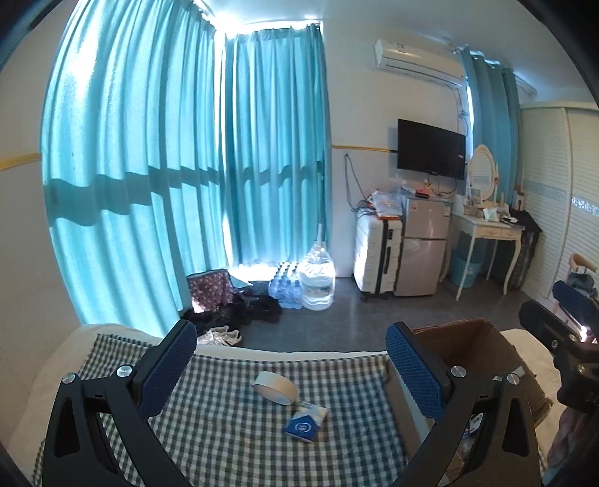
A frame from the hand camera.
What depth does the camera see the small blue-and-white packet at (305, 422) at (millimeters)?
325 millimeters
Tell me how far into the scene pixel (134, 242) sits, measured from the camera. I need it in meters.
0.861 meters
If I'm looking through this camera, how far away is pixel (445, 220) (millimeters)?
1443 millimeters
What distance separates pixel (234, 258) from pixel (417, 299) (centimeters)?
166.9 centimeters
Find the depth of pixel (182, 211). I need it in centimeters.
139.5 centimeters
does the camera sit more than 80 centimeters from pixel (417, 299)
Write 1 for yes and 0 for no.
1
